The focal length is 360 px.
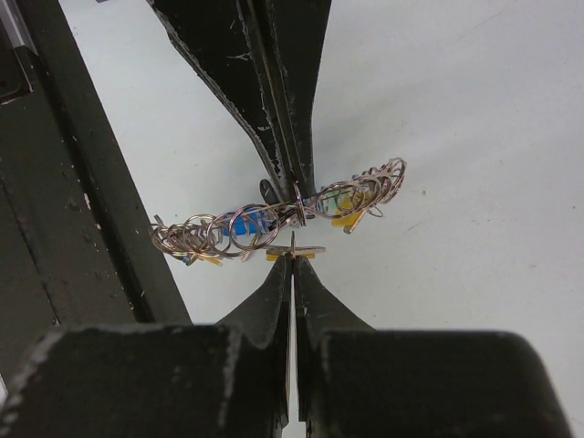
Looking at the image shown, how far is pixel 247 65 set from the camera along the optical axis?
0.094m

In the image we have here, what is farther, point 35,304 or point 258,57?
point 35,304

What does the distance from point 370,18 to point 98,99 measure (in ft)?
0.907

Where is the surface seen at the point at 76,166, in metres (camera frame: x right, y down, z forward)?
(-0.201, -0.050, 0.322)

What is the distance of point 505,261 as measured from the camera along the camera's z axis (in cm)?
35.0

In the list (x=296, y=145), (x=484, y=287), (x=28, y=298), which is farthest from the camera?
(x=484, y=287)

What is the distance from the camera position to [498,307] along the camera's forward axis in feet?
1.137

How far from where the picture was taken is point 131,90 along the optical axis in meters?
0.333

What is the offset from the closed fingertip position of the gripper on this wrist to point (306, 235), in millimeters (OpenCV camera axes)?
(10, -3, 188)

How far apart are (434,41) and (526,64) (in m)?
0.100

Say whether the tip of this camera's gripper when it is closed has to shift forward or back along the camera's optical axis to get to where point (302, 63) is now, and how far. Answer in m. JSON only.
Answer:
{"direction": "back", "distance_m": 0.048}

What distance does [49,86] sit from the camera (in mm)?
327

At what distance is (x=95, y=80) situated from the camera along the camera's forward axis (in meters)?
0.332

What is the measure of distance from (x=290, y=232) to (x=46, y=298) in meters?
0.225

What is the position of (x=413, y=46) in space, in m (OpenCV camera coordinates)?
(0.118, -0.176, 0.355)

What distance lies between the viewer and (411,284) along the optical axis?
341mm

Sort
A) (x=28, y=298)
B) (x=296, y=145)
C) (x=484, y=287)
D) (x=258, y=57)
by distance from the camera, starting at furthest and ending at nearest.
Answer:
1. (x=484, y=287)
2. (x=28, y=298)
3. (x=296, y=145)
4. (x=258, y=57)

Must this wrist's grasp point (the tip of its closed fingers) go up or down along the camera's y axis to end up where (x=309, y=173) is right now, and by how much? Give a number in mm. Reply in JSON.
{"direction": "up", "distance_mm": 35}

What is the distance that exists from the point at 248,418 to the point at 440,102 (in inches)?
14.66

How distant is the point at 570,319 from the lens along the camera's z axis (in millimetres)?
351

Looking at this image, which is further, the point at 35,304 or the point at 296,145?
the point at 35,304

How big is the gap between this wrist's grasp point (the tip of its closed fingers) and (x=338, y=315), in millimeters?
67

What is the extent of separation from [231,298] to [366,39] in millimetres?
284

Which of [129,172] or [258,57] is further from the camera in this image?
[129,172]

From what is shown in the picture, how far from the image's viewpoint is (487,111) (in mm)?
358

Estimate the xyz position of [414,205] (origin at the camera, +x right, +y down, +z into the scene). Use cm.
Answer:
(11.5, -1.5, 34.6)

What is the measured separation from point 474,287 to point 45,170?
1.365 ft
